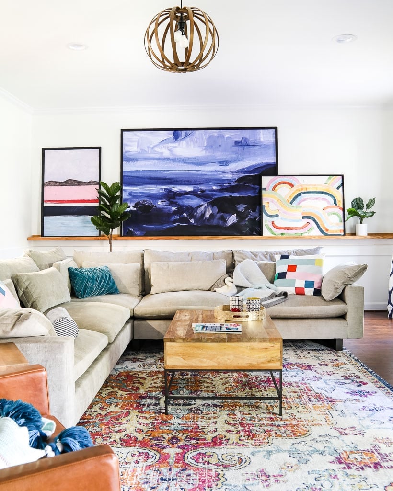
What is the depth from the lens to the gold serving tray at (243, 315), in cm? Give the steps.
Edges: (214, 312), (266, 314)
Real size across the view ≈ 36.2 cm
Size in the image = √((266 - 214)² + (314 - 312)²) = 52 px
Focal length ≈ 440 px
Depth = focal length × real size / size in the image = 440 × 36.2 / 52 = 306.3 cm
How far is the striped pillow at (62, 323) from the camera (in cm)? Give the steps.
Edges: (57, 307), (74, 339)
Real size across the view ≈ 21.5 cm
Size in the image = √((74 - 57)² + (339 - 307)²) = 36 px
Depth = focal length × real size / size in the image = 440 × 21.5 / 36 = 262.8 cm
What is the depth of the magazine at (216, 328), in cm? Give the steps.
Edges: (192, 327), (241, 328)
Real size across the view ≈ 30.7 cm
Size in the image = √((241 - 192)² + (328 - 327)²) = 49 px
Depth = focal length × real size / size in the image = 440 × 30.7 / 49 = 275.7 cm
